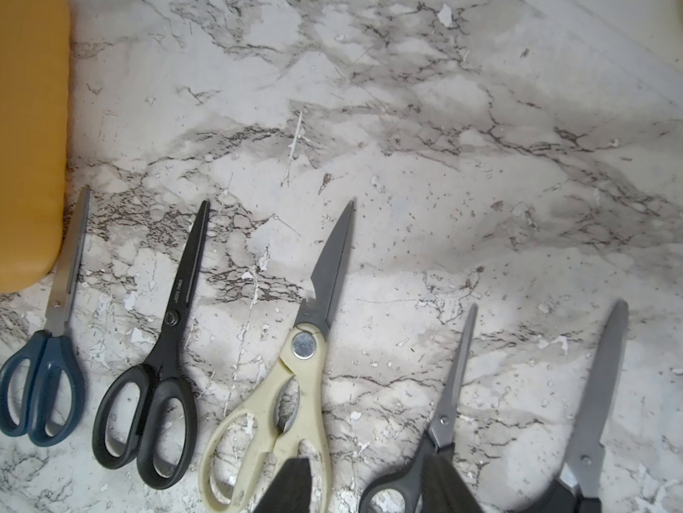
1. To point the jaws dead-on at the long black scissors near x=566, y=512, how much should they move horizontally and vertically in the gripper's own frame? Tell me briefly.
Move the gripper 109 millimeters right and 89 millimeters down.
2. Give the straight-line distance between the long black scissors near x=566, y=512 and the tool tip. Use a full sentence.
From the fingertips, the distance to the long black scissors near x=566, y=512 comes to 149 millimeters.
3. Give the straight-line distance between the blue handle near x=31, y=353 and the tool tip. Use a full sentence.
From the fingertips, the distance to the blue handle near x=31, y=353 comes to 266 millimeters.
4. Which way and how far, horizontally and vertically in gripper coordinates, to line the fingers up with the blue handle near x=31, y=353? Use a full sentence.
It's 228 millimeters left and 55 millimeters down in the gripper's frame.
